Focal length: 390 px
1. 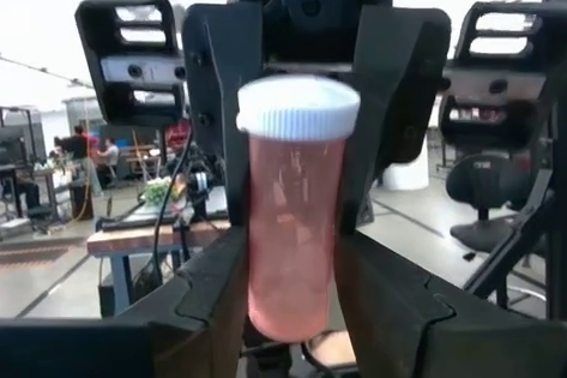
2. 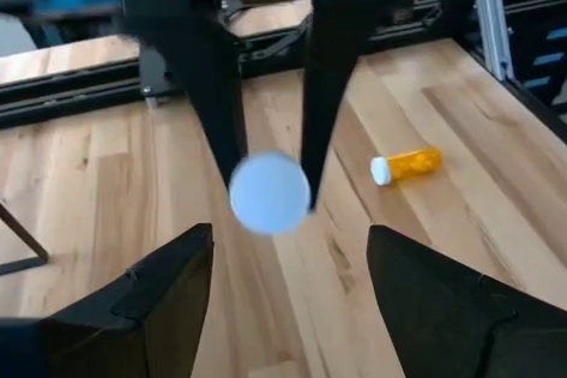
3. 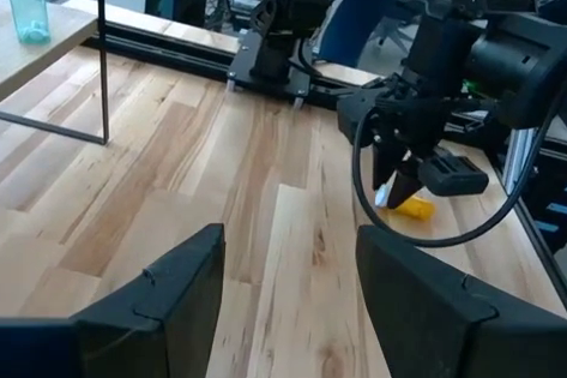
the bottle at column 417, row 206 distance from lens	0.441 metres
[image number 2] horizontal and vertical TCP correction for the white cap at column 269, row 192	left: 0.008 metres, up: 0.010 metres
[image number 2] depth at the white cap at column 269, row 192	0.119 metres
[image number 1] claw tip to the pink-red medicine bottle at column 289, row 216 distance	0.020 metres
